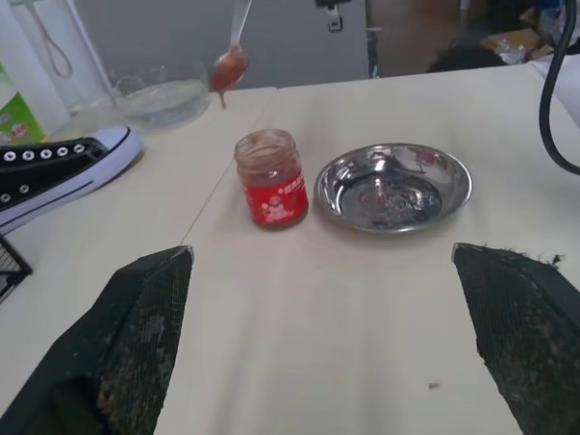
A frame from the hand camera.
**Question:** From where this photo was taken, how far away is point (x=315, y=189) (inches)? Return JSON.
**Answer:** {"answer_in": 14}

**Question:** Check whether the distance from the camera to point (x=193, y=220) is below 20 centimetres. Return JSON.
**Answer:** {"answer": false}

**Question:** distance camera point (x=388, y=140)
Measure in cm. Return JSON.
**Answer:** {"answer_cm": 46}

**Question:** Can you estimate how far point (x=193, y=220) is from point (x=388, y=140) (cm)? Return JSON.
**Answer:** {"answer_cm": 25}

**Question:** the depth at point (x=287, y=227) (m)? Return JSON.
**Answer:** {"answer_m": 0.36}

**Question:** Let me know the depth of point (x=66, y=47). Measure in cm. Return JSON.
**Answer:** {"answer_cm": 60}

